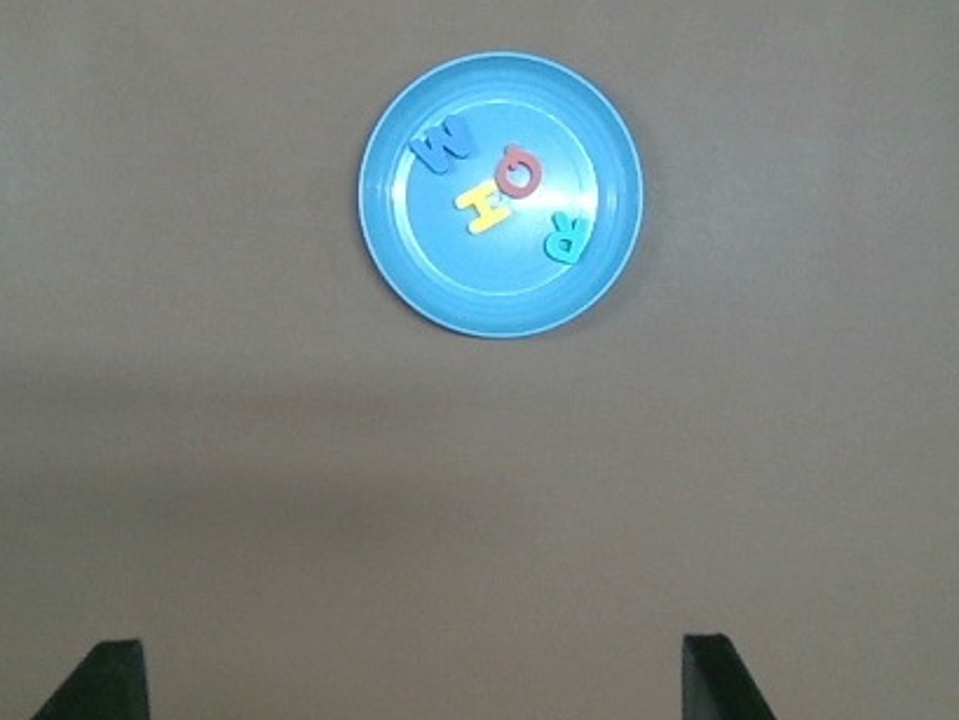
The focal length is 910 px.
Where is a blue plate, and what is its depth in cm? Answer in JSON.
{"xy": [460, 284], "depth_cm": 65.5}
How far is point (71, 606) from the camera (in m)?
0.68
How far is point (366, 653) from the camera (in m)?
0.67
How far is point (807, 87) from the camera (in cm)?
65.1
